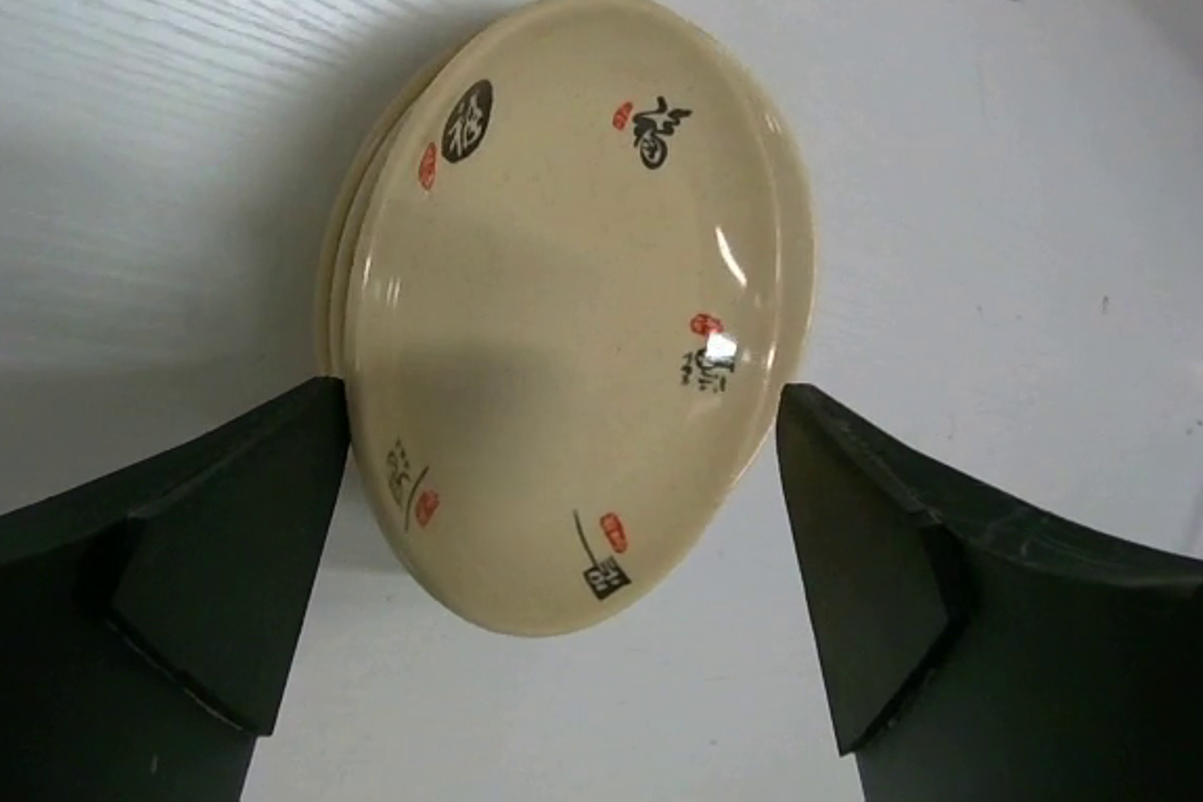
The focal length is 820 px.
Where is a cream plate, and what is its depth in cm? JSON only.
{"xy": [578, 304], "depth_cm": 21.6}
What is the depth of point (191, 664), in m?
0.094
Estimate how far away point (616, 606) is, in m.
0.218
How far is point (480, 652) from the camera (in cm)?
24.7
